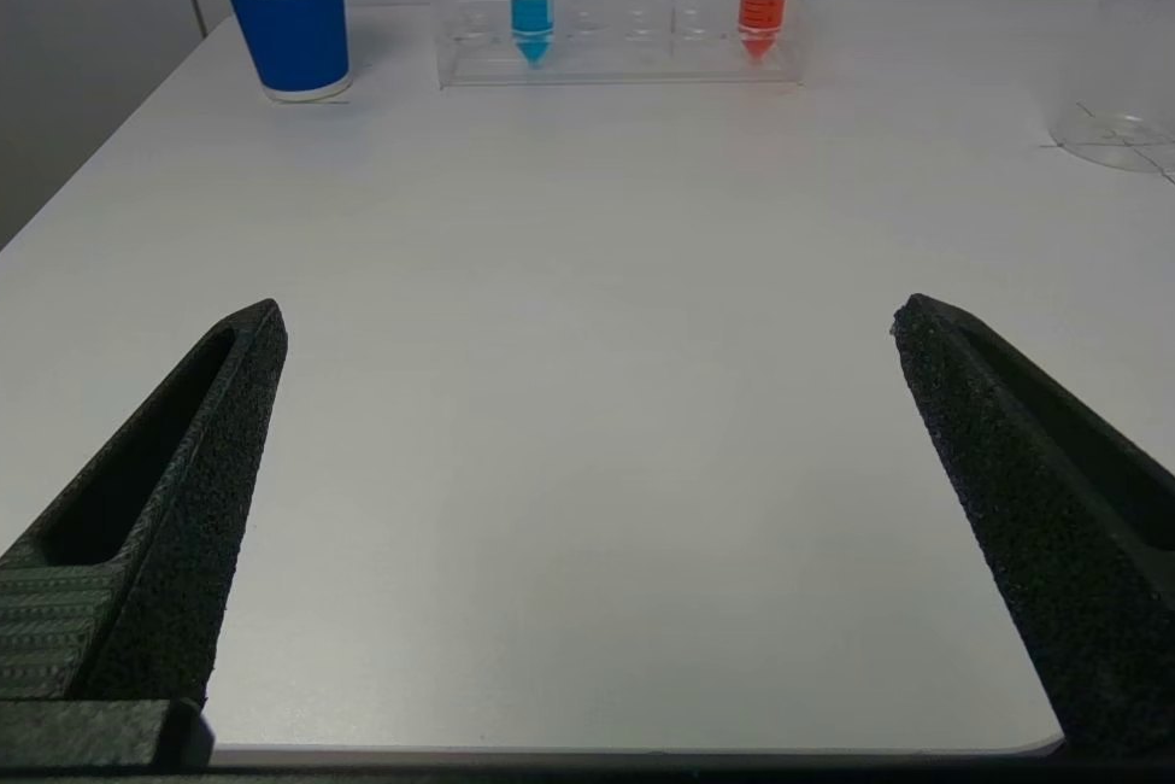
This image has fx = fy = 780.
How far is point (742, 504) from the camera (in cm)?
25.7
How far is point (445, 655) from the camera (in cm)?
22.1
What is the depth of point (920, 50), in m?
0.549
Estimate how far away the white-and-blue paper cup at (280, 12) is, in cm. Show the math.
Physical size: about 6.4 cm
Endpoints: (237, 15), (345, 8)
Apparent size = sqrt((345 - 237)^2 + (15 - 8)^2) = 108 px
Distance = focal length * physical size / apparent size = 780 * 6.4 / 108 = 46.2 cm
